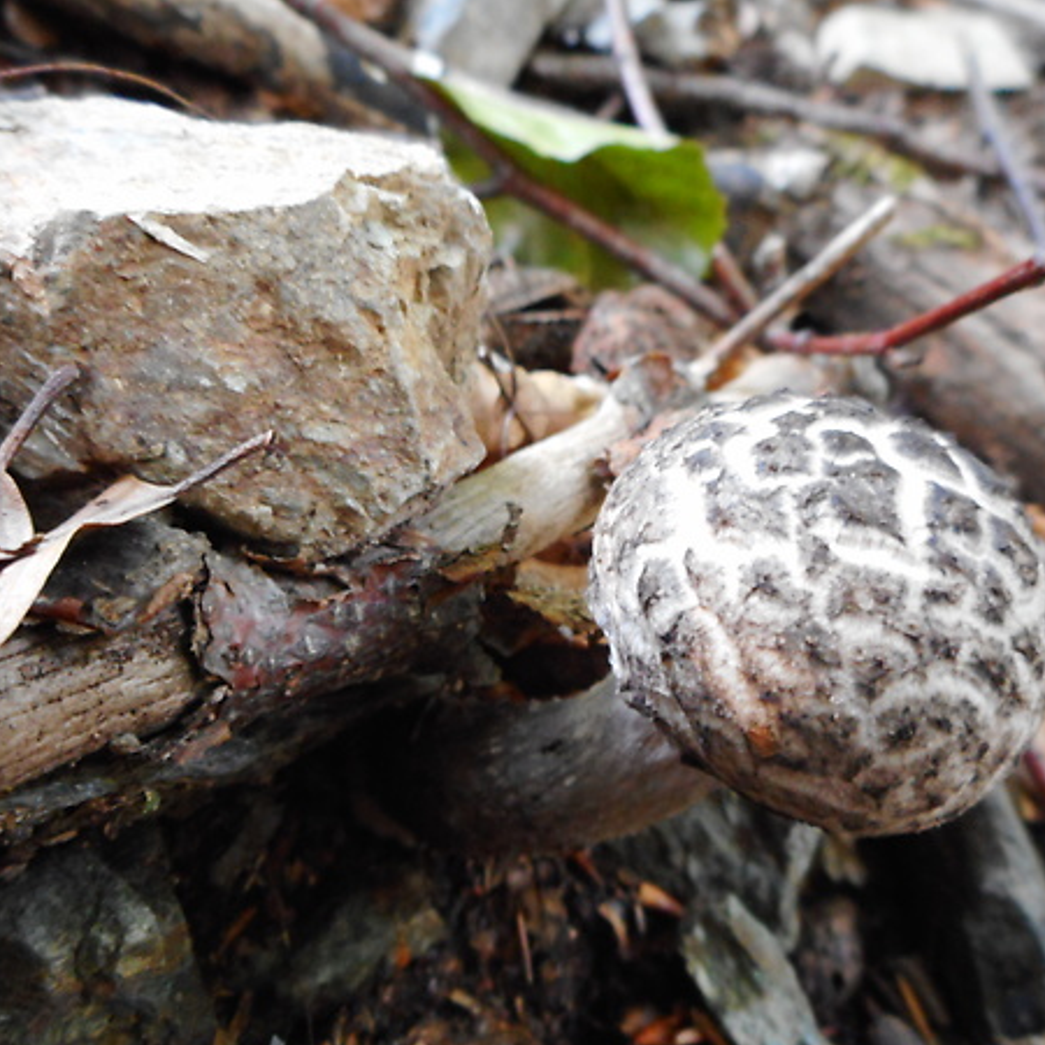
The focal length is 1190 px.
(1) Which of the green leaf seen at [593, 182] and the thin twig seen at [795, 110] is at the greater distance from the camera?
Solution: Probably the thin twig.
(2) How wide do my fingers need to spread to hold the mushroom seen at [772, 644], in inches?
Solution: Around 1.6 inches, I'd say.
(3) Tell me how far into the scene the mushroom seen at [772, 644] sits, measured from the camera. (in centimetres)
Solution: 10.5 centimetres, roughly.
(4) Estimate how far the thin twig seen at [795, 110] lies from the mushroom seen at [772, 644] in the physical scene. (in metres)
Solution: ~0.167 metres
